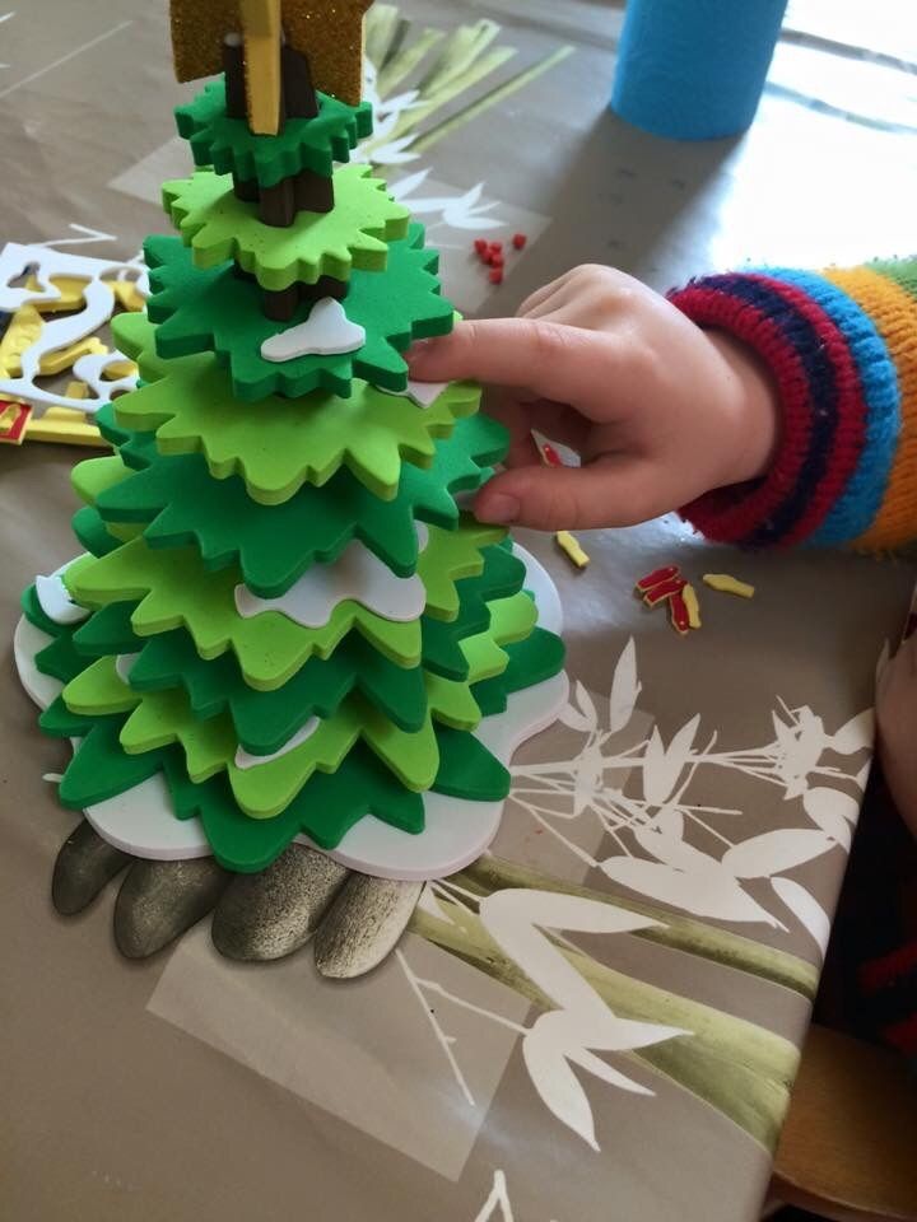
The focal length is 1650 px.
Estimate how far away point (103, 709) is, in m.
0.443
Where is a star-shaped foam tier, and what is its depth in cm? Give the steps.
Location: (310, 802)
Endpoints: (61, 791), (504, 772)
Apparent span = sqrt((504 - 61)**2 + (791 - 772)**2) = 443 px
Actual span ~ 12.0 cm
Distance from the camera = focal length * actual span / apparent span = 1650 * 12.0 / 443 = 44.7 cm
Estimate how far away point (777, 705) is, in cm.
50.6
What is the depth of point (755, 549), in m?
0.554
